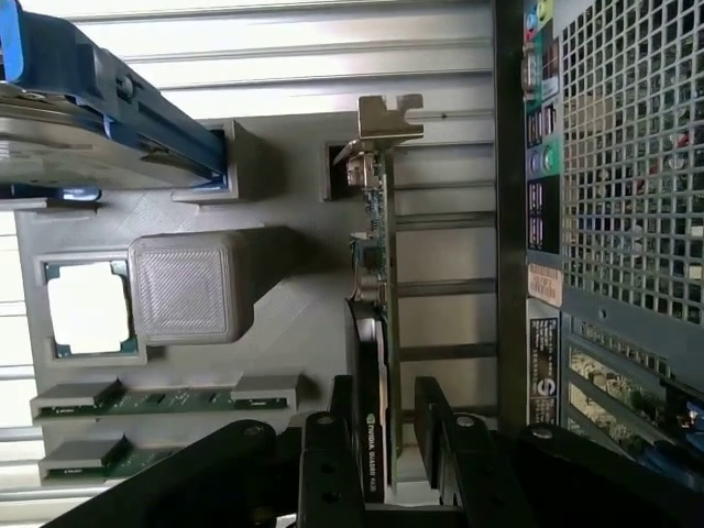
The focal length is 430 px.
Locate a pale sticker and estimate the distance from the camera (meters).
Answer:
[543, 284], 0.217 meters

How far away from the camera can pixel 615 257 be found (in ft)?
0.52

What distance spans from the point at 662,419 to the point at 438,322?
134 mm

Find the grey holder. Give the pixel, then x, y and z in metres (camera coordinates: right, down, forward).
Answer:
[275, 176], at (-0.043, -0.052, 0.245)

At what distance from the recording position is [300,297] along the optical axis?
252 millimetres

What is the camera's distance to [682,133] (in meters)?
0.12

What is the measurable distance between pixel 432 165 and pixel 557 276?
0.307 ft

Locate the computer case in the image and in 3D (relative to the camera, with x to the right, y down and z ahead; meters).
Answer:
(616, 165), at (0.094, -0.037, 0.153)

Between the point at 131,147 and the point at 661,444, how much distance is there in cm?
18.8

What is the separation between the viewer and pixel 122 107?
117mm

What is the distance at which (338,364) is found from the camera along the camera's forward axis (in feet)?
0.84

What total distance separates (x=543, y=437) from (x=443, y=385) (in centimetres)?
16.6

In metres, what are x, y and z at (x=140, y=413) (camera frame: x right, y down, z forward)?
(-0.113, 0.077, 0.229)

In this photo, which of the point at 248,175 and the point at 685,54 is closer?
the point at 685,54

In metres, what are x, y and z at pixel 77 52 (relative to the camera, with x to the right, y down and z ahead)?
(-0.061, -0.049, 0.096)

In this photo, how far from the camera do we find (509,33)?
222 millimetres

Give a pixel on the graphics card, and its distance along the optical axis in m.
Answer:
[372,363], 0.179 m

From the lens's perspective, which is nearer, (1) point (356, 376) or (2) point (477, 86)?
(1) point (356, 376)

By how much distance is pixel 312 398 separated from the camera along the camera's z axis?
10.14 inches

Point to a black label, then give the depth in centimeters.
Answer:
[540,363], 24.3 centimeters

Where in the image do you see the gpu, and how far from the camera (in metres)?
(372, 264), 0.183 metres

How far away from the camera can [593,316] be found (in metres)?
0.17

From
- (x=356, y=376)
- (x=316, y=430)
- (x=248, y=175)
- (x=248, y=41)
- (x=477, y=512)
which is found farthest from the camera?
(x=248, y=41)
